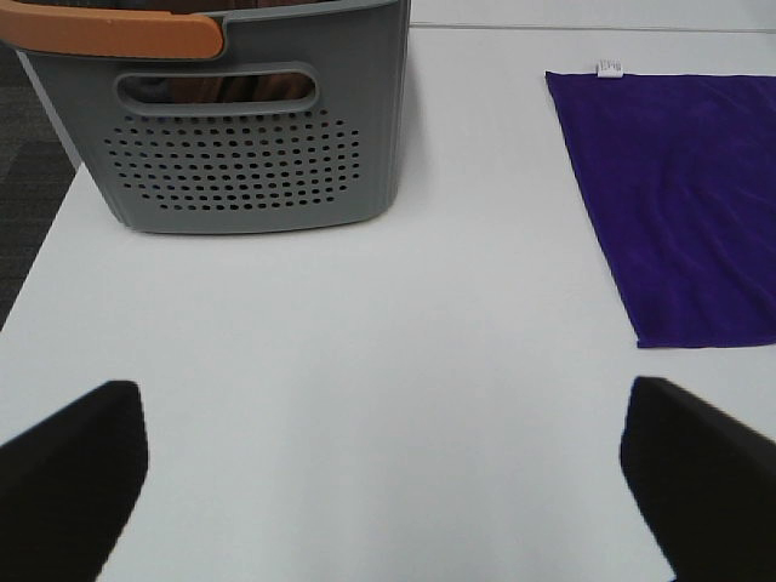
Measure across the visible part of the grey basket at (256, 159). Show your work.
True span: about 21.8 cm
Edges: (72, 138), (399, 106)
Span in the image = sqrt((399 - 72)^2 + (138 - 106)^2) = 329 px
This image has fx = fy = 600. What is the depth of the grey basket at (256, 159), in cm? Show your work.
Distance = focal length * true span / span in the image = 600 * 21.8 / 329 = 39.8 cm
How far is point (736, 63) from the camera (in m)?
0.655
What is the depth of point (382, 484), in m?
0.355
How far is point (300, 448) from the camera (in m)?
0.369
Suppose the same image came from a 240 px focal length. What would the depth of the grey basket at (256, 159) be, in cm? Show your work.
Distance = focal length * true span / span in the image = 240 * 21.8 / 329 = 15.9 cm
